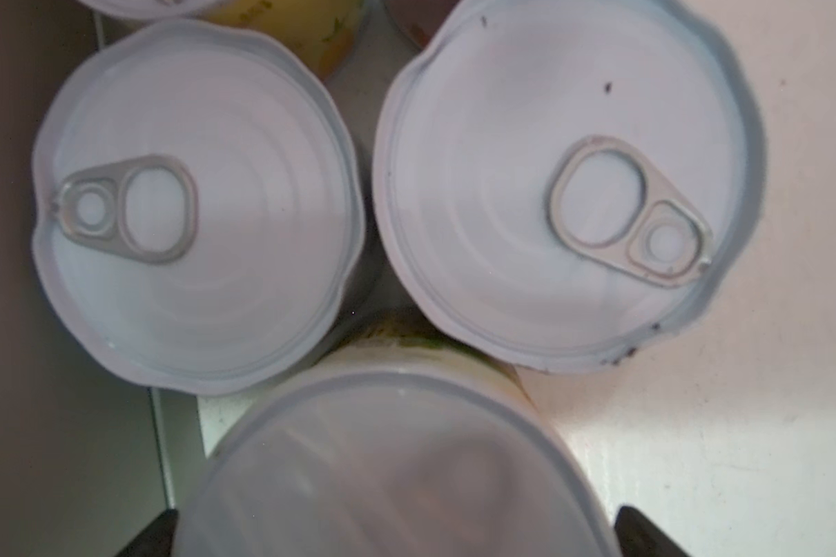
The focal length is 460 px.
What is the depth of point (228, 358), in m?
0.102
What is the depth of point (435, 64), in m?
0.093
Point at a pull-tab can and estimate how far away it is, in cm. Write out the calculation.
Position in the image: (203, 255)
Opposite edges: (40, 278), (350, 139)
Size in the image = sqrt((350 - 40)^2 + (278 - 139)^2) = 340 px
Actual size: about 7.4 cm
Distance = focal length * actual size / size in the image = 460 * 7.4 / 340 = 10.0 cm
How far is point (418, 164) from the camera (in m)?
0.093
